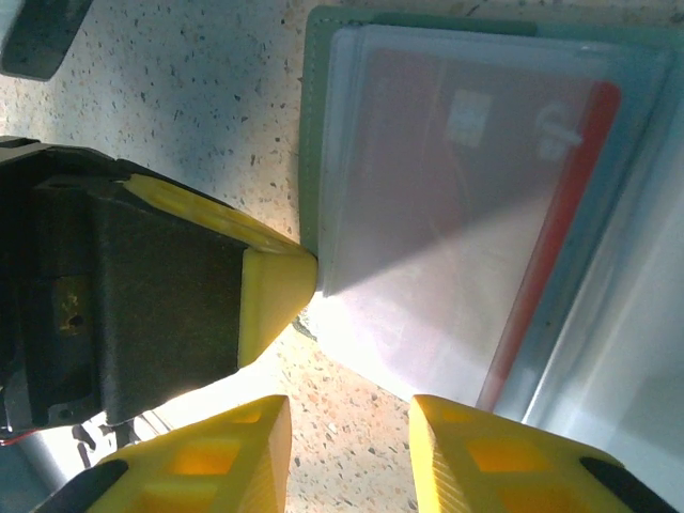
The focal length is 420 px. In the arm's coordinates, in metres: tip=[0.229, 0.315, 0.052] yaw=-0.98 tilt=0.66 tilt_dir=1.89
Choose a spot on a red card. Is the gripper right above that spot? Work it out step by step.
Red card: pixel (583, 183)
Spot straight below the gripper: (416, 358)
Offset right in the picture ≈ 0.035 m
Offset up in the picture ≈ 0.050 m
Picture right, in the arm's axes = (cos(yaw), sin(yaw)) = (cos(-0.98), sin(-0.98)) = (0.557, -0.830)
Picture up, in the arm's axes = (-sin(yaw), cos(yaw)) = (0.830, 0.557)
Move = offset right × picture right + offset up × picture up = 0.035 × (0.557, -0.830) + 0.050 × (0.830, 0.557) = (0.061, -0.001) m
Target = tip + move = (0.229, 0.315) + (0.061, -0.001) = (0.290, 0.314) m
Distance to move = √(0.061² + (-0.001)²) = 0.061 m
Lined up (within 0.02 m)? 0.061 ≥ 0.02, so no
